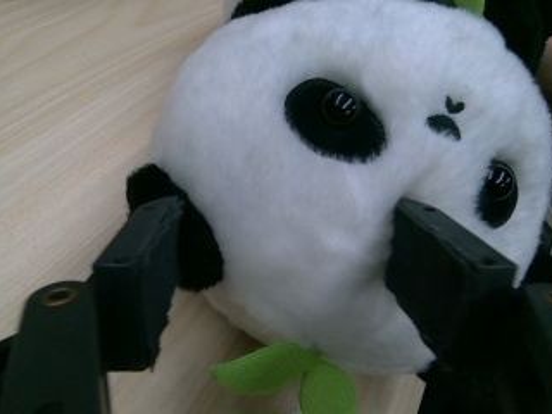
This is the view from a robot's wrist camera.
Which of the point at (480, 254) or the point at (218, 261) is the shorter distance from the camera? point at (480, 254)
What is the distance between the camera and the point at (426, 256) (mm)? 79
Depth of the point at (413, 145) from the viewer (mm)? 102
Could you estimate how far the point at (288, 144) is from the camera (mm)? 101
